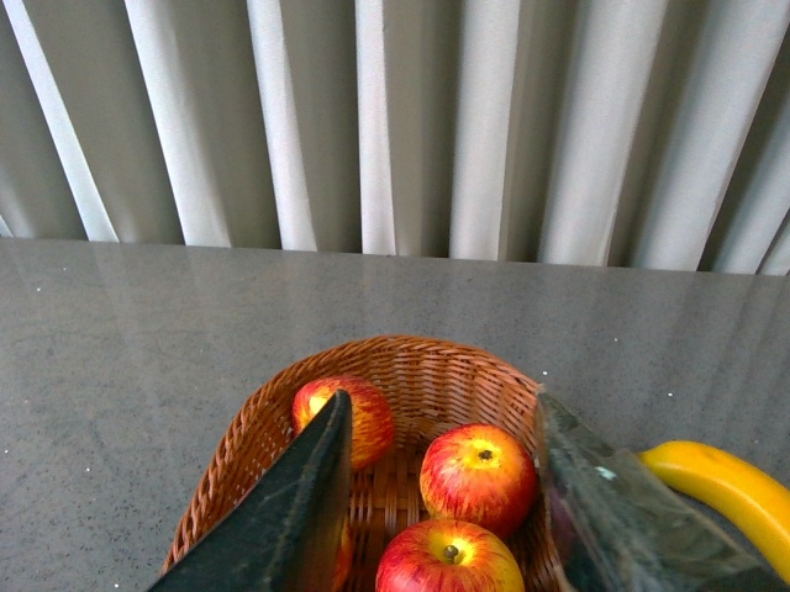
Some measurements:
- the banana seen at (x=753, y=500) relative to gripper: 22.6 cm to the right, then 20.1 cm down, then 13.4 cm forward.
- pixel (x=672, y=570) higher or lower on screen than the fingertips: Lower.
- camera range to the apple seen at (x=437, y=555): 23.0 cm.
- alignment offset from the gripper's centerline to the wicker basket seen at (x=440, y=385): 2.9 cm to the right, then 18.7 cm down.
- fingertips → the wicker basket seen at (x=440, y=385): 30.1 cm.
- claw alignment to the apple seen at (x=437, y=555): 1.2 cm to the right, then 14.8 cm down.
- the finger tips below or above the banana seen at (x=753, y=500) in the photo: Above.
